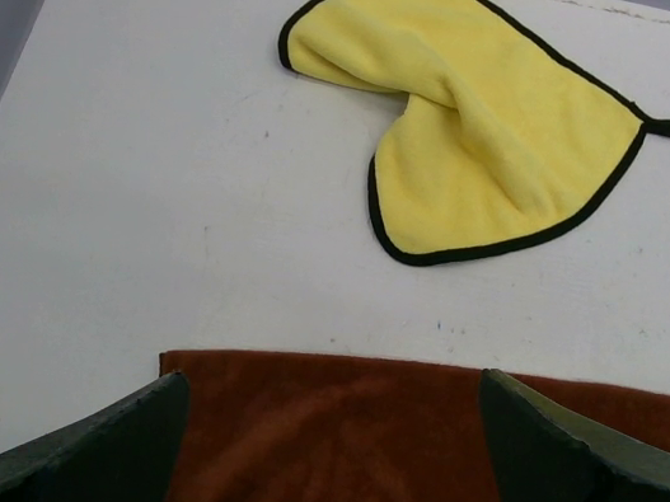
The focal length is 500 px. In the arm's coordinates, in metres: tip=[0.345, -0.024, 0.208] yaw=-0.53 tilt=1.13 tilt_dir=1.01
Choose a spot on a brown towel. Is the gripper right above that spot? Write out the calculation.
Brown towel: pixel (327, 470)
Spot straight below the gripper: (323, 413)
Error right in the image ≈ 0.003 m
Error up in the image ≈ -0.035 m
Image right, in the arm's axes = (cos(yaw), sin(yaw)) = (cos(-0.53), sin(-0.53)) = (0.863, -0.506)
Image up, in the arm's axes = (-sin(yaw), cos(yaw)) = (0.506, 0.863)
Move = error right × image right + error up × image up = 0.003 × (0.863, -0.506) + (-0.035) × (0.506, 0.863) = (-0.015, -0.032) m
New position = tip + move = (0.345, -0.024) + (-0.015, -0.032) = (0.330, -0.056) m
Distance to move = √((-0.015)² + (-0.032)²) = 0.035 m
Lined up (within 0.02 m)? 0.035 ≥ 0.02, so no
